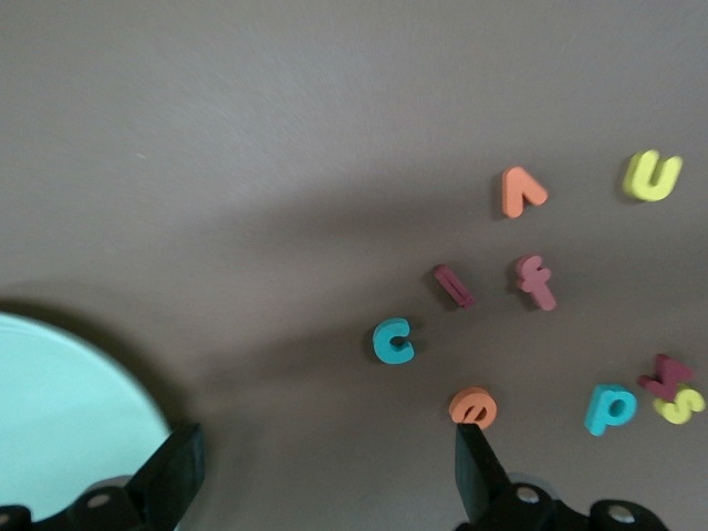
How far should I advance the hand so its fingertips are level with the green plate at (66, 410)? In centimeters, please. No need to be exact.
6 centimeters
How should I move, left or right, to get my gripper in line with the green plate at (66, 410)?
Left
